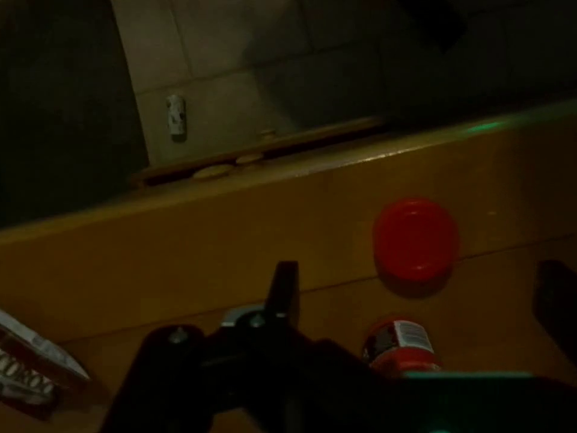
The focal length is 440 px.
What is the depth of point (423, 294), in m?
0.311
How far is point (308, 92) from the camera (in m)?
1.176
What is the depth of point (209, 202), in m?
0.291
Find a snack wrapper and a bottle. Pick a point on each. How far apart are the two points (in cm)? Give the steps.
Snack wrapper: pixel (8, 355), depth ≈ 27.3 cm
Bottle: pixel (400, 347), depth ≈ 26.8 cm
Difference across the image ≈ 24.2 cm
Depth difference = 27.3 − 26.8 = 0.5 cm
Straight-line distance = √(difference across the image² + depth difference²) = √(24.2² + 0.5²) = 24.2 cm
